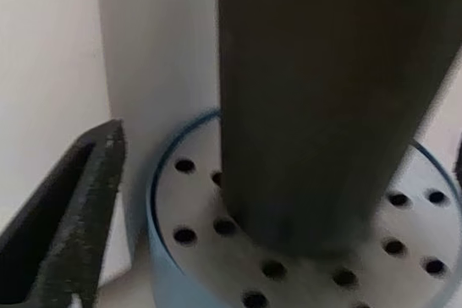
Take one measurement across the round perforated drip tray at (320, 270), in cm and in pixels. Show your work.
Physical size ≈ 10.7 cm
Edge pixels: (151, 246), (457, 291)
Apparent size = √((457 − 151)² + (291 − 246)²) = 309 px
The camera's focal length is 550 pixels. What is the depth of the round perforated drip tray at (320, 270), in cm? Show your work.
Depth = focal length × physical size / apparent size = 550 × 10.7 / 309 = 19.0 cm
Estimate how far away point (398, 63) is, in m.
0.133
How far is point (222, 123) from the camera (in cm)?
18.0
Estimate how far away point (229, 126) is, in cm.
17.3
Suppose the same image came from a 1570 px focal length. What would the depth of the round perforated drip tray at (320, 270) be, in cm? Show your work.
Depth = focal length × physical size / apparent size = 1570 × 10.7 / 309 = 54.4 cm
